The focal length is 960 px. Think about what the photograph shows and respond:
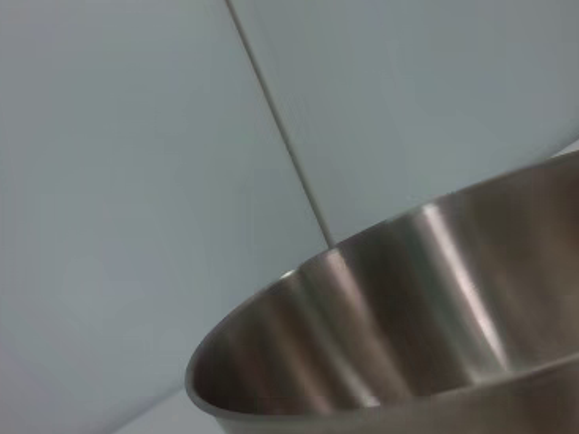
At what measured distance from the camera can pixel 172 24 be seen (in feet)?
2.163

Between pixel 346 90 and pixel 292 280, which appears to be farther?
pixel 346 90

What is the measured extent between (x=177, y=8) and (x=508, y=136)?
0.346m

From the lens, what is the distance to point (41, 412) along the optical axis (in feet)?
1.970

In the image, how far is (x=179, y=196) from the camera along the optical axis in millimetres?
661

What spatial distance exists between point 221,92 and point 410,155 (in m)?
0.188

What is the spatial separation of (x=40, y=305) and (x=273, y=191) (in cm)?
19.7

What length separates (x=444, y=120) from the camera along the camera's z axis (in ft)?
2.686

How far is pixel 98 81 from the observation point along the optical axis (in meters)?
0.624

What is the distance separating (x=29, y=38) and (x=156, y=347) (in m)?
0.223

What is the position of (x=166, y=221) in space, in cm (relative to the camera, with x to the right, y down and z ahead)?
(-8.4, 0.3, 65.4)

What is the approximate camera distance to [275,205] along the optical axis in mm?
710

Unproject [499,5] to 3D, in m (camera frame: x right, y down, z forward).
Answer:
(0.183, -0.187, 0.865)

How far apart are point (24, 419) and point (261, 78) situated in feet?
0.960

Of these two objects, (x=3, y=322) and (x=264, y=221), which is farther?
(x=264, y=221)

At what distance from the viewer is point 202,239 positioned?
672 mm

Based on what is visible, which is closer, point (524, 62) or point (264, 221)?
point (264, 221)

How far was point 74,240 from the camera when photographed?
2.012 feet

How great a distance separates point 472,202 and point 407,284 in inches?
1.76

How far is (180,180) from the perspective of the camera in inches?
26.05

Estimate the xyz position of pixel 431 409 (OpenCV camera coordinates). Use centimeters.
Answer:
(3.3, 4.5, 23.3)

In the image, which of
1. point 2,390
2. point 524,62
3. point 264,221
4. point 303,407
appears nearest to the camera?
point 303,407

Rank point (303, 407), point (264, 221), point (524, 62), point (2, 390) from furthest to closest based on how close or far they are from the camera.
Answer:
point (524, 62) → point (264, 221) → point (2, 390) → point (303, 407)
